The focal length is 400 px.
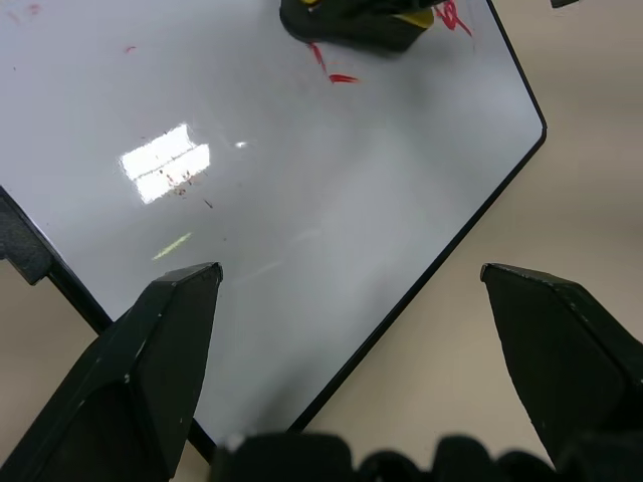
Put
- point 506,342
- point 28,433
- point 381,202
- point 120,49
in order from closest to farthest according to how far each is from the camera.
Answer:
1. point 28,433
2. point 506,342
3. point 120,49
4. point 381,202

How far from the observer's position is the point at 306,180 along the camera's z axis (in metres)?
0.17

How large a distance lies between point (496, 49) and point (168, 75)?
0.21 meters

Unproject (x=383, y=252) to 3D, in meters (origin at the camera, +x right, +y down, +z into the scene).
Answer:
(0.028, 0.004, 0.181)

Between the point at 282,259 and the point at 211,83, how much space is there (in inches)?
2.85

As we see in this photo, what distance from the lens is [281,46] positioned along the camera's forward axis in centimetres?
16.9

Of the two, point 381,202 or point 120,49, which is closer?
point 120,49

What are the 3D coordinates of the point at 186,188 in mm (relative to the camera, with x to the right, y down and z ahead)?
(-47, -19, 138)

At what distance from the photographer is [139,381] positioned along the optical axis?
0.06 meters

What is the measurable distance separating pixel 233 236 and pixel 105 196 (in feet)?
0.14

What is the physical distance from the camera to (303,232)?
0.16 m

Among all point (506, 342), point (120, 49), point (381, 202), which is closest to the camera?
point (506, 342)

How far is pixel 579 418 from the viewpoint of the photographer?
68mm

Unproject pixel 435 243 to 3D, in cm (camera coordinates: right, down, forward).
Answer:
(5.8, 0.0, 20.1)

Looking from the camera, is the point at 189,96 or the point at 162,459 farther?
the point at 189,96

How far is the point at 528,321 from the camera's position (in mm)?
83

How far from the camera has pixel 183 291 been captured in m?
0.08

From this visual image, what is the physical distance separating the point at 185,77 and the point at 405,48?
114 millimetres

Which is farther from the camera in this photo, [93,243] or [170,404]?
[93,243]

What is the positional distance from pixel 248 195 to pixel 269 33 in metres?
0.07

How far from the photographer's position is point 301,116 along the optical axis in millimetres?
171

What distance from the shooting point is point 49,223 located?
0.372 feet

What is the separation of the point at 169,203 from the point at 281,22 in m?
0.10
